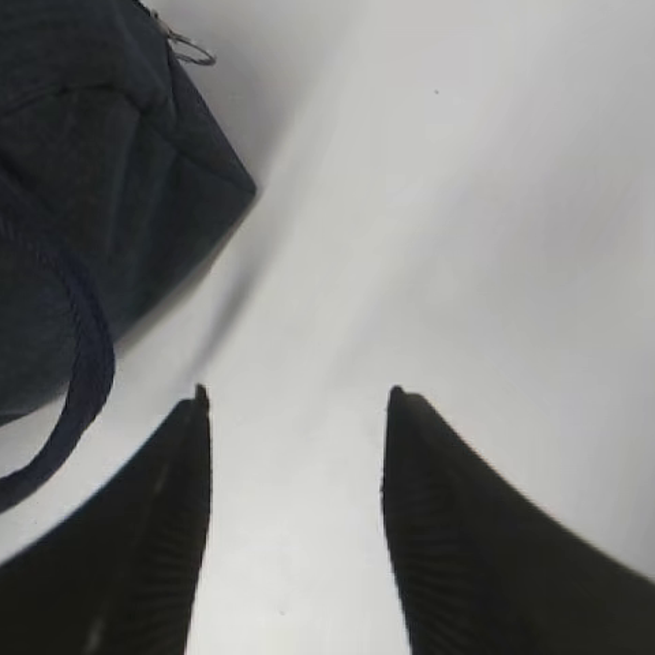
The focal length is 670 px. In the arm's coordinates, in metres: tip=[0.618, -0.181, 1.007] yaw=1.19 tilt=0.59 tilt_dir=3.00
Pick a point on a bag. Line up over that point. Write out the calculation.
Bag: at (0, 205)
Going straight down, the gripper lands at: (357, 416)
Gap right in the picture ≈ -0.105 m
Gap up in the picture ≈ 0.071 m
Picture right, in the arm's axes = (cos(yaw), sin(yaw)) = (cos(1.19), sin(1.19)) = (0.372, 0.928)
Picture up, in the arm's axes = (-sin(yaw), cos(yaw)) = (-0.928, 0.372)
Move = gap right × picture right + gap up × picture up = -0.105 × (0.372, 0.928) + 0.071 × (-0.928, 0.372) = (-0.105, -0.071) m
Goal = tip + move = (0.618, -0.181) + (-0.105, -0.071) = (0.513, -0.252) m
Distance to move = √((-0.105)² + (-0.071)²) = 0.127 m
Lined up before moving (within 0.02 m)? 0.127 ≥ 0.02, so no
